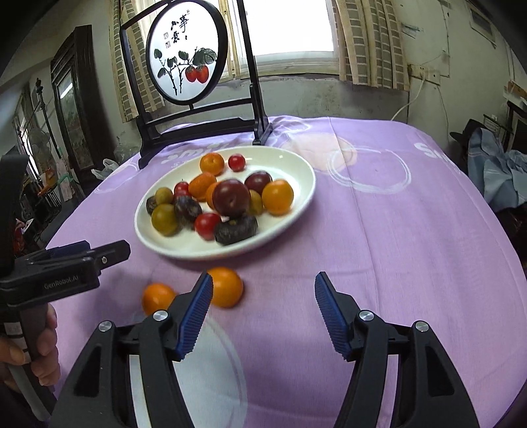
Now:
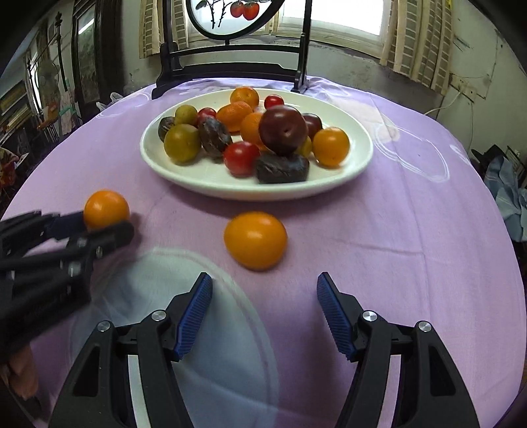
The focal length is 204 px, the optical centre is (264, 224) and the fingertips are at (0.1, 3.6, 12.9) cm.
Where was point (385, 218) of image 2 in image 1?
[334, 246]
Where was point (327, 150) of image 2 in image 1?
[273, 202]
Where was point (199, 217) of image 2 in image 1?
[185, 275]
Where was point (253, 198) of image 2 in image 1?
[218, 257]
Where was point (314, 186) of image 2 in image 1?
[262, 237]
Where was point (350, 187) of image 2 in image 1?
[299, 227]
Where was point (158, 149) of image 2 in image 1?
[148, 227]
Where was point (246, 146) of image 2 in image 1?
[208, 216]
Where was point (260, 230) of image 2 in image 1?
[221, 281]
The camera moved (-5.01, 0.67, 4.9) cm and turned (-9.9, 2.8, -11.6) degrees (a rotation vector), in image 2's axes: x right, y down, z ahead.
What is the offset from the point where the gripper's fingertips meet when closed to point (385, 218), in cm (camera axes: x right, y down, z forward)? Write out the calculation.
Match in image 1: (334, 246)
Lens distortion: too large to triangulate
Estimated depth ≈ 16.1 cm
Right of the camera ≈ 11.0 cm
Down from the camera ≈ -0.5 cm
Offset = (right, down, depth) - fingertips = (11.0, -0.5, 16.1) - (0.1, 3.6, 12.9) = (10.9, -4.1, 3.2) cm
Is that point where the fingertips would close? no
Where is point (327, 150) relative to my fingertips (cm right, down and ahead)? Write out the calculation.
Match in image 1: (273, 202)
Lens distortion: too large to triangulate
Estimated depth ≈ 17.0 cm
Right of the camera ≈ 5.7 cm
Down from the camera ≈ -6.7 cm
Offset = (right, down, depth) - fingertips = (5.7, -6.7, 17.0) - (0.1, 3.6, 12.9) = (5.6, -10.3, 4.1) cm
Is that point where the fingertips would close? no
